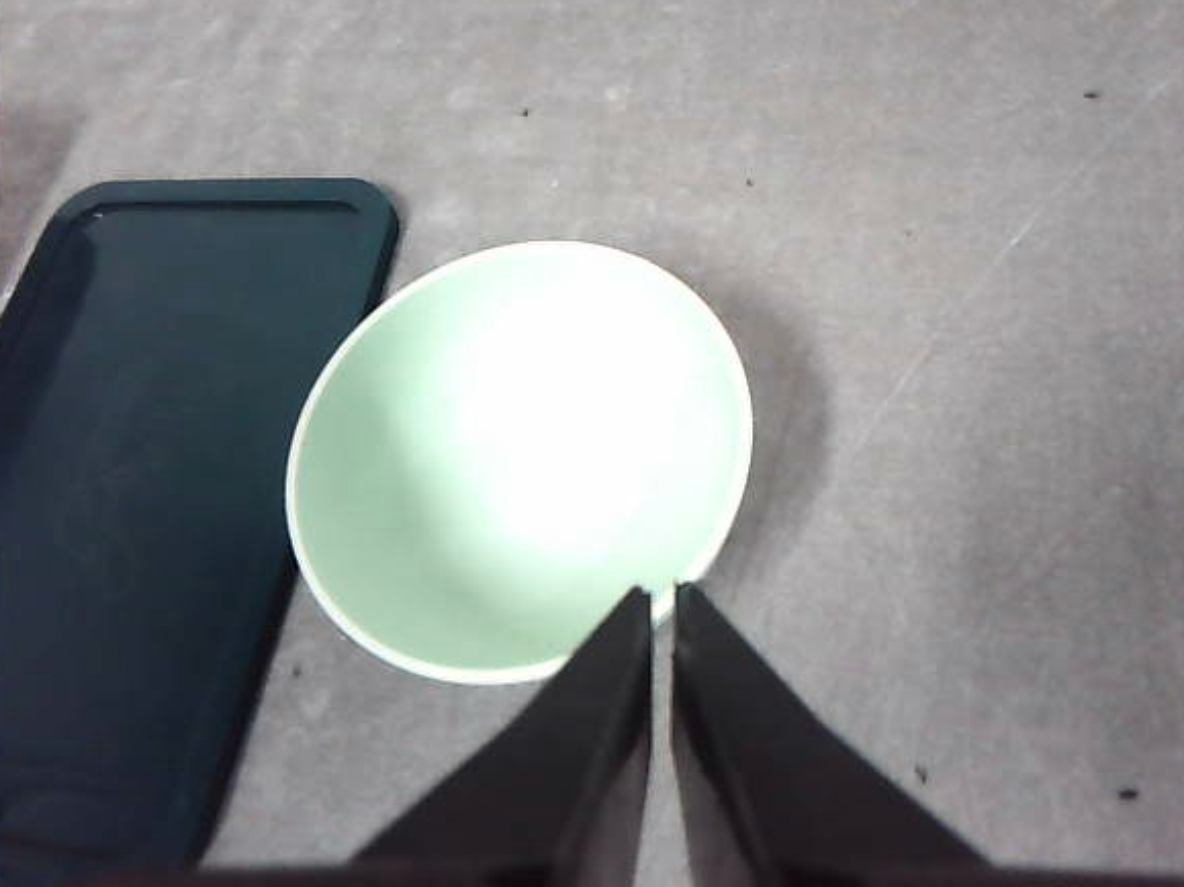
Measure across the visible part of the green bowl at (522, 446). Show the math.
Actual size ≈ 13.5 cm
Opposite edges: (302, 567), (735, 350)
Size in pixels = √((735 − 302)² + (567 − 350)²) = 484 px
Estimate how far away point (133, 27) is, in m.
0.47
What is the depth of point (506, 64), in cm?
41.5
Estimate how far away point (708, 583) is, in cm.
29.5
